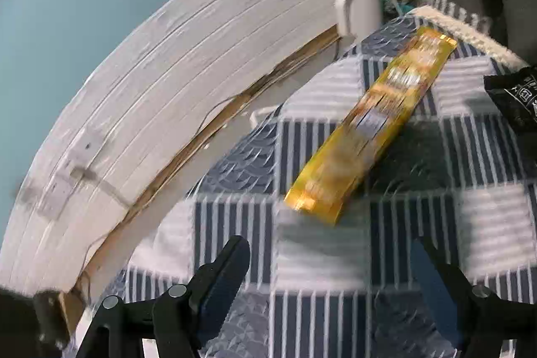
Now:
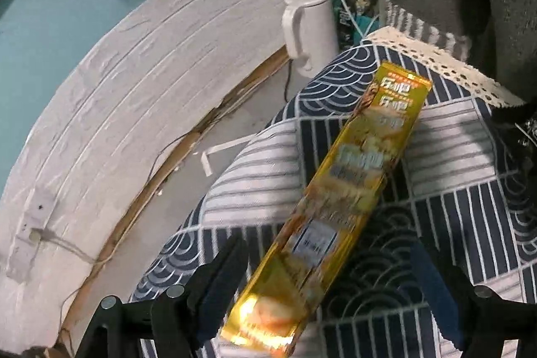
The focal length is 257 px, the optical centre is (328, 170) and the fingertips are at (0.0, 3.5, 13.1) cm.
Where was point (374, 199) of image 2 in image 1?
[410, 109]
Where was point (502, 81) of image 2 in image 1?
[513, 49]
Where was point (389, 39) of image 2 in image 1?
[427, 14]
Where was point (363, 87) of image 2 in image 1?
[406, 41]
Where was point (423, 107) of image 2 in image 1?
[449, 59]
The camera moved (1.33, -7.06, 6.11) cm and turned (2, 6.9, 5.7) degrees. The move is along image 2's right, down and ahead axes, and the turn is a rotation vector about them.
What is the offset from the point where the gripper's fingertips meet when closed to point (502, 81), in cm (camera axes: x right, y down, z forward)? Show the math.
Same point in image 1: (513, 49)
Lens distortion: too large to triangulate
Depth by eye ≈ 18.4 cm
Right of the camera ≈ 15.8 cm
Down from the camera ≈ -8.1 cm
From the fingertips = (right, down, depth) - fingertips = (15.8, -8.1, 18.4) - (0.0, 3.5, 13.1) = (15.8, -11.6, 5.3) cm
Between the fingers? no
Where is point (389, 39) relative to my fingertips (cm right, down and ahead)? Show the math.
Same point in image 1: (427, 14)
Lens distortion: too large to triangulate
Depth by eye ≈ 21.7 cm
Right of the camera ≈ 5.8 cm
Down from the camera ≈ -12.4 cm
From the fingertips = (right, down, depth) - fingertips = (5.8, -12.4, 21.7) - (0.0, 3.5, 13.1) = (5.8, -15.9, 8.6) cm
Between the fingers? no
